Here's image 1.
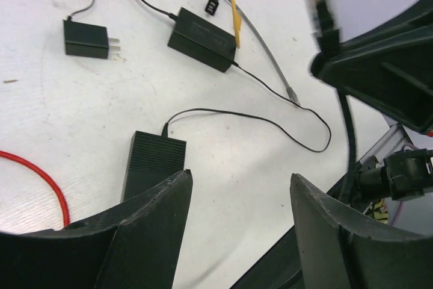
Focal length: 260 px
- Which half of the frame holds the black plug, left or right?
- Left.
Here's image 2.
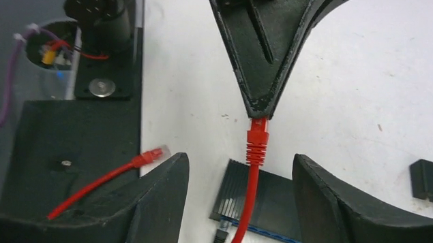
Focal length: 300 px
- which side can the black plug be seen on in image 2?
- Right.
